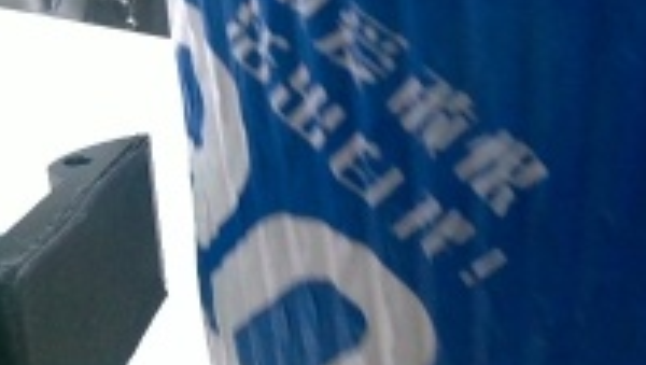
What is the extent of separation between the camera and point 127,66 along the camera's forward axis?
469mm

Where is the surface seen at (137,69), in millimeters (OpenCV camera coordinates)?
(-120, -74, 464)

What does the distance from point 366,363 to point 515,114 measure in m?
0.033

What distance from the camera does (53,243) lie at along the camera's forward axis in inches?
3.05

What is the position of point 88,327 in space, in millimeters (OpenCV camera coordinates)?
(-27, 17, 84)

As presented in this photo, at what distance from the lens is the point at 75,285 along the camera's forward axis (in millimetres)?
81

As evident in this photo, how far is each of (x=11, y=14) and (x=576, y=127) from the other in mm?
536

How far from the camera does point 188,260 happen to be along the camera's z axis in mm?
310

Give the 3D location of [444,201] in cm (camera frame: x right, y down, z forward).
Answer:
(1.1, 0.2, 6.2)

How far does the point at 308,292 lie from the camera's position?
7.4 centimetres

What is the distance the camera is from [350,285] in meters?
0.071

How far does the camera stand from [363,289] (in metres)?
0.070

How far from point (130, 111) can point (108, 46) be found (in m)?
0.104

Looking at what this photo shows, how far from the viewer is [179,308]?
28.4 cm

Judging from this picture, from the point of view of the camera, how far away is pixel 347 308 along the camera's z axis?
73mm

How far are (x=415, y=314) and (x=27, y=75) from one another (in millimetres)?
418
